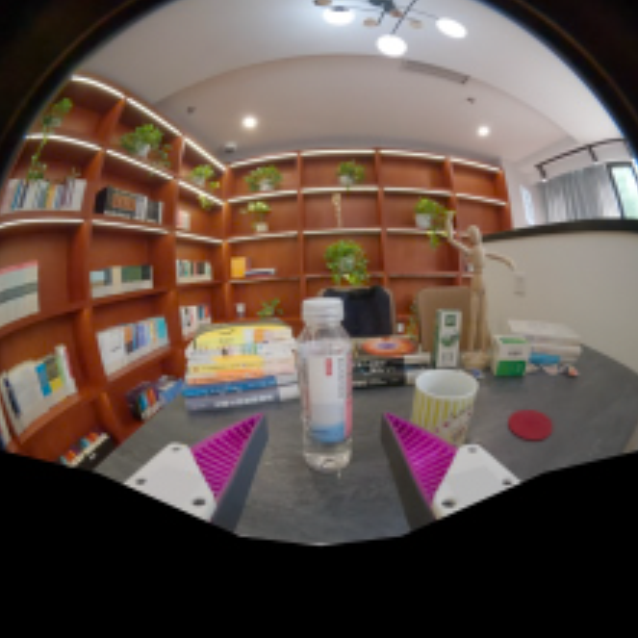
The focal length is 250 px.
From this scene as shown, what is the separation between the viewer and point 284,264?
260.5 centimetres

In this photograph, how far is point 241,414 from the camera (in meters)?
0.380

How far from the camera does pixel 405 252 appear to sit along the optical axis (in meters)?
2.361

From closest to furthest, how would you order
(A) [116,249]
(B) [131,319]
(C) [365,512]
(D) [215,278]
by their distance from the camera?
1. (C) [365,512]
2. (A) [116,249]
3. (B) [131,319]
4. (D) [215,278]

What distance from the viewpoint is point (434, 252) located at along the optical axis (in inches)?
91.45

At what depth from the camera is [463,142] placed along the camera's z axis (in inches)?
72.02

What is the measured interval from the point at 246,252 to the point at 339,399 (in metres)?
2.677

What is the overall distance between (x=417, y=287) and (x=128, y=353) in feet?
8.611

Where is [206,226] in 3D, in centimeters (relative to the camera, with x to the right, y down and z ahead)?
(-126.2, -102.8, 248.7)

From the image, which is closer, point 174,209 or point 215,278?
point 174,209

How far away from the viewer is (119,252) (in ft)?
4.556

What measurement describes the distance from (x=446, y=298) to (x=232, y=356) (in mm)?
995

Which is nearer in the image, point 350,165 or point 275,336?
point 275,336

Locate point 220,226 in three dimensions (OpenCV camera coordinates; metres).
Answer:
(-1.079, -1.009, 2.488)

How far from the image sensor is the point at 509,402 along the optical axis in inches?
12.79

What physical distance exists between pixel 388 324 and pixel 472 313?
536mm

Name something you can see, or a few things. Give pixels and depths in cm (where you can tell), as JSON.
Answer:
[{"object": "clear plastic water bottle", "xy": [327, 382]}, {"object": "pale ribbed cup", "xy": [443, 402], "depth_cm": 22.3}, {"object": "grey table", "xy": [321, 492], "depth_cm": 21.6}, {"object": "red round lid", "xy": [529, 425]}]

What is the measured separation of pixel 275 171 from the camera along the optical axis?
7.400 ft
